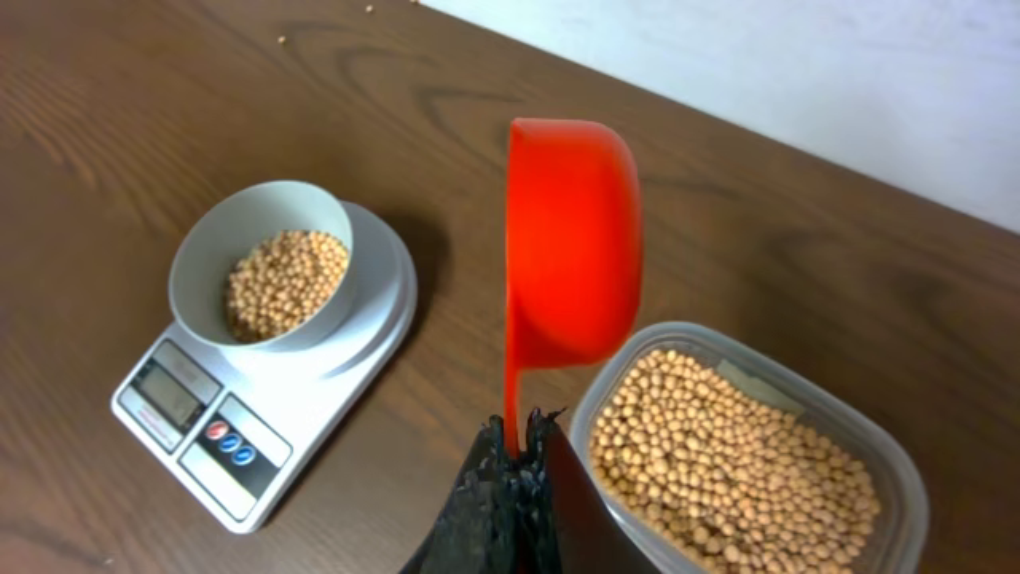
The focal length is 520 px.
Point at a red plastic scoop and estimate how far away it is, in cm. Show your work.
Location: (571, 174)
Opposite edges: (507, 287), (639, 289)
Size in the image = sqrt((639 - 507)^2 + (289 - 287)^2) = 132 px
Real size: about 2.7 cm
Distance = focal length * real size / size in the image = 520 * 2.7 / 132 = 10.6 cm
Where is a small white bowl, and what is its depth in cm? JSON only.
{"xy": [278, 206], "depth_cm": 36.0}
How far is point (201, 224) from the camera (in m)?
0.342
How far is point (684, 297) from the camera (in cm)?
37.2
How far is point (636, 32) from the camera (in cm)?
42.3
